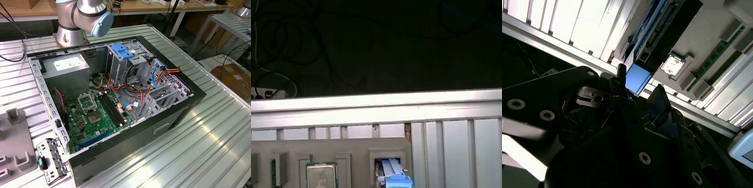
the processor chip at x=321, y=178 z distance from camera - 287 millimeters
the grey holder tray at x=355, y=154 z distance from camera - 301 millimeters
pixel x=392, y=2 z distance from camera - 1195 millimeters
